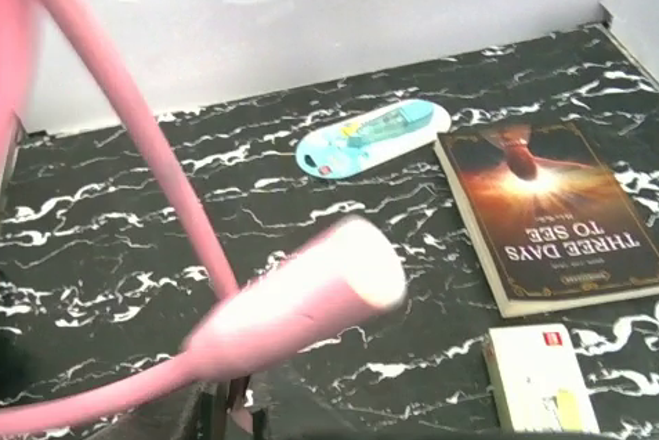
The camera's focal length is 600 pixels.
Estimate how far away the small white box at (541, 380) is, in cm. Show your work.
True size ≈ 6.0 cm
Opposite edges: (494, 392), (581, 371)
Apparent size = √((581 - 494)² + (392 - 371)²) = 89 px
Distance from the camera = focal length × true size / apparent size = 600 × 6.0 / 89 = 40.4 cm
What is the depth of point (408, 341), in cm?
48.0
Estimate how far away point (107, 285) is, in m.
0.561
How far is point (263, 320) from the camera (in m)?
0.107
